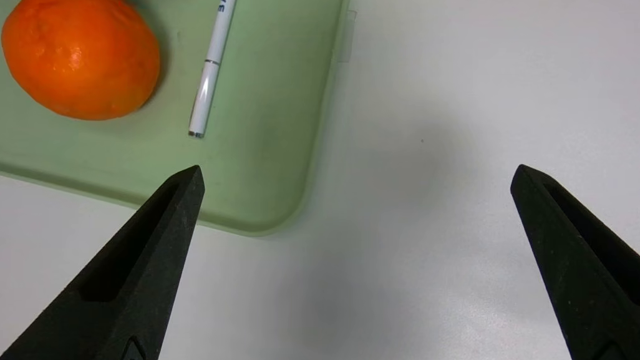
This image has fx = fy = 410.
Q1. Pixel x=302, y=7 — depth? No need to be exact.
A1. Maybe 248 mm.

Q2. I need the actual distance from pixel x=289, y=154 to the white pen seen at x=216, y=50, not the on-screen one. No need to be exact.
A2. About 78 mm apart.

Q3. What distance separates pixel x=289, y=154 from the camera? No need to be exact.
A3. It's roughly 244 mm from the lens.

